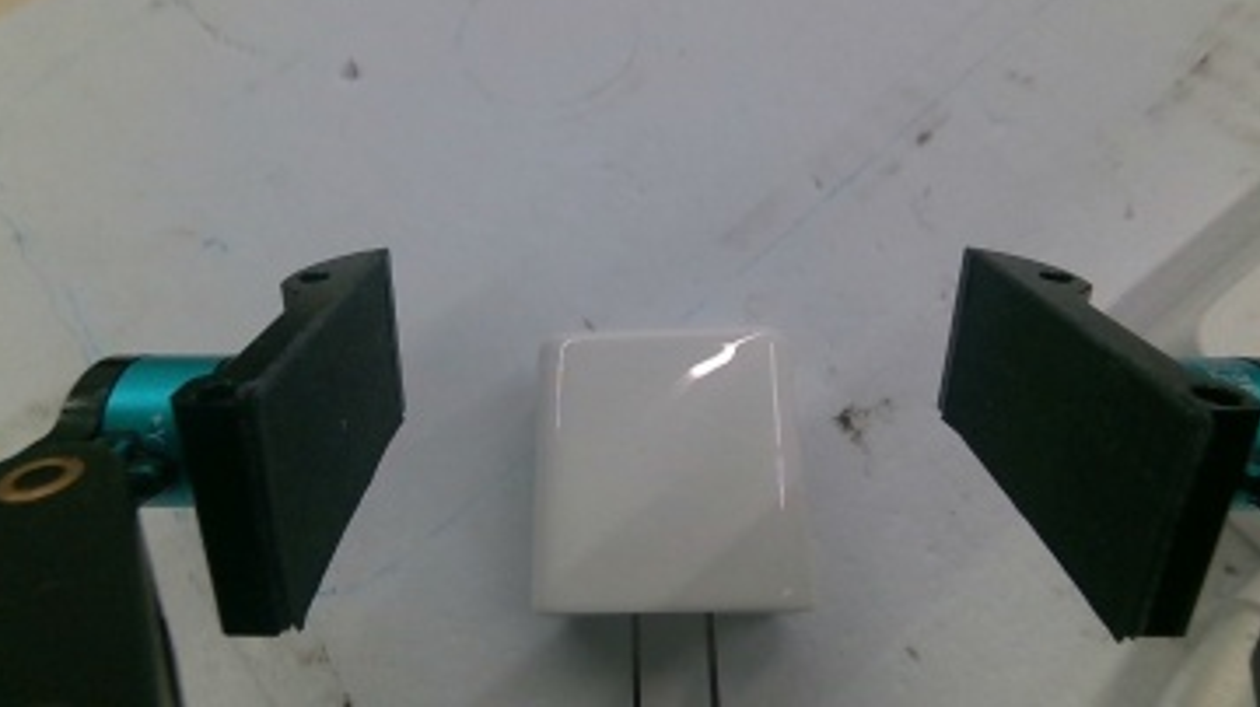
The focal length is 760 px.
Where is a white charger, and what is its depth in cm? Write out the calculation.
Position in the image: (670, 474)
Endpoints: (537, 516), (803, 516)
Span in the image = 803 − 537 = 266 px
Actual span ≈ 4.4 cm
Distance = focal length × actual span / span in the image = 760 × 4.4 / 266 = 12.6 cm
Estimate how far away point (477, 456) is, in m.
0.160
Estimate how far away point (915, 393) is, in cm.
16.0
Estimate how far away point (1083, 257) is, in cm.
17.0
